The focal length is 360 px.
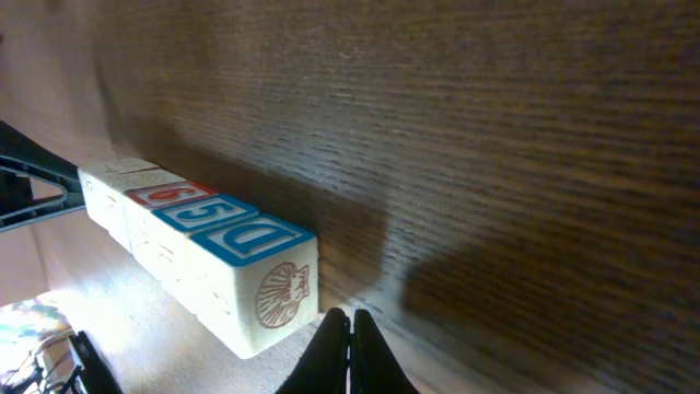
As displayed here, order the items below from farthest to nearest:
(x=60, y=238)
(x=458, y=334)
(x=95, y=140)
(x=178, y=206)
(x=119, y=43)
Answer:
(x=60, y=238)
(x=95, y=140)
(x=119, y=43)
(x=178, y=206)
(x=458, y=334)

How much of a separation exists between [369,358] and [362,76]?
0.212 ft

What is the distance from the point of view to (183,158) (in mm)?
170

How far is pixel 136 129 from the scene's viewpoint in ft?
0.674

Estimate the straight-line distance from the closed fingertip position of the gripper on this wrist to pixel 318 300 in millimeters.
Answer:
29

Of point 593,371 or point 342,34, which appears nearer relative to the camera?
point 593,371

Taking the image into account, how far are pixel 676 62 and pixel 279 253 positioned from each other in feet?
0.302

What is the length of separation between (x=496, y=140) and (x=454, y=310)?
4.2 cm

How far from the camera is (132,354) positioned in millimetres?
351

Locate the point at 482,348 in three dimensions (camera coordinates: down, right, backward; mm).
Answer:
(36, 32, -83)

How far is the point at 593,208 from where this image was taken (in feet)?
0.203

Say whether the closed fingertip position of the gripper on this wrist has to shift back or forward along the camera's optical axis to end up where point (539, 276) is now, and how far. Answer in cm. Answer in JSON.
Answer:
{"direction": "back", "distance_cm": 2.4}

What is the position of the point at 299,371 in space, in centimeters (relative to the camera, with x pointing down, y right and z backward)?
(3.1, -0.8, -6.2)

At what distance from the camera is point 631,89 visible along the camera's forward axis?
55 mm

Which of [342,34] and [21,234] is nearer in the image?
[342,34]

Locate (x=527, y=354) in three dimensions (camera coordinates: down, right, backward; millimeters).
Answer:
(34, 39, -76)

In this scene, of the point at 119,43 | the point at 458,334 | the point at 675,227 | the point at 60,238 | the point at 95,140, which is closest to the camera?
the point at 675,227

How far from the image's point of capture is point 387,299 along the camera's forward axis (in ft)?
0.327

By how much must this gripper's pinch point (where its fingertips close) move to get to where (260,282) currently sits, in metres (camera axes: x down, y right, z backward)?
(-0.010, -0.024, -0.005)

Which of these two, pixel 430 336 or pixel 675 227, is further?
pixel 430 336

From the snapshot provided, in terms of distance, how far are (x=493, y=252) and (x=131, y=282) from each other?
12.01 inches

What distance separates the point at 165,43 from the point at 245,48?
6.2 centimetres

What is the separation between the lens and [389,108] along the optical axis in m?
0.086

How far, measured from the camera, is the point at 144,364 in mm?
324

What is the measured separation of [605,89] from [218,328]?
112 millimetres

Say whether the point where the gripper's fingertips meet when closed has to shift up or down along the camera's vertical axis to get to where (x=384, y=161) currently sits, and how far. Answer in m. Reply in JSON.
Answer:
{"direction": "up", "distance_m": 0.044}

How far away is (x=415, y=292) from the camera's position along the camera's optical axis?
0.304ft
